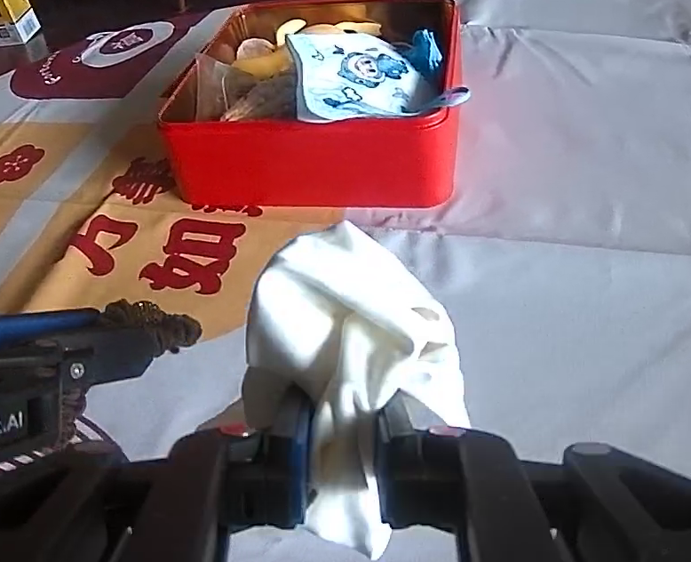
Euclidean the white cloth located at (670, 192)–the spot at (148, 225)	329 mm
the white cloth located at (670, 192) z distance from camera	372 mm
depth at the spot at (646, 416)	272 mm
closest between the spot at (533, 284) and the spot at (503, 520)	the spot at (503, 520)
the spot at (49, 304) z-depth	369 mm
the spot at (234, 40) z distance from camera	499 mm
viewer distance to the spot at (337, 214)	398 mm
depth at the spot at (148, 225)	411 mm
